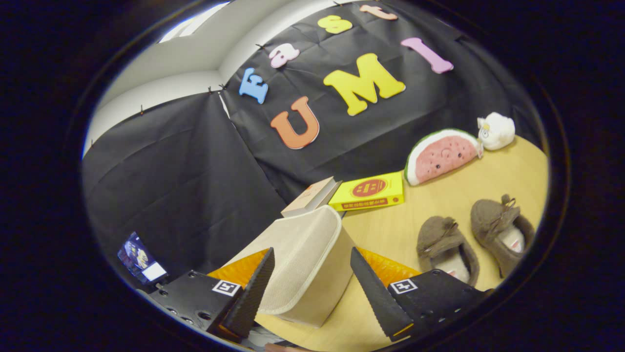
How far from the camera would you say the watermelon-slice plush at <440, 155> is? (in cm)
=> It's about 38.0 cm away.
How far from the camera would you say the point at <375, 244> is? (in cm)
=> It's about 32.7 cm away.
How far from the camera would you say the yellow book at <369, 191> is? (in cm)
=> It's about 51.1 cm away.
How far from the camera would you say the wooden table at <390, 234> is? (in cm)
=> It's about 33.0 cm away.
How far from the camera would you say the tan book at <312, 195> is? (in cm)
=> It's about 62.8 cm away.
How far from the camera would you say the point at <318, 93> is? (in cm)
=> It's about 76.4 cm away.
